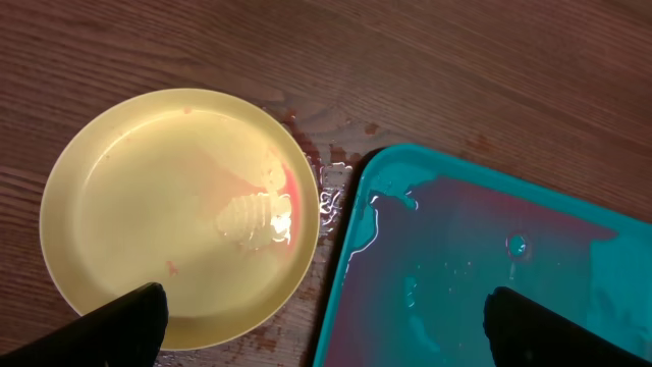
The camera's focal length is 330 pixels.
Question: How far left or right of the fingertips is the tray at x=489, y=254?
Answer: Probably 16.1 centimetres right.

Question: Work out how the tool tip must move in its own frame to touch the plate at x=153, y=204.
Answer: Move the gripper 13.2 centimetres left, 5.2 centimetres down and 14.7 centimetres forward.

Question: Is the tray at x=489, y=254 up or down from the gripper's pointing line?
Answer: For pointing at the tray at x=489, y=254, the required vertical shift in the tool frame is down.

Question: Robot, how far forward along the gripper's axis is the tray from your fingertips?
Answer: Around 19.3 centimetres to go.

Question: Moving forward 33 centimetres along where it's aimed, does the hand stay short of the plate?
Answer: No.

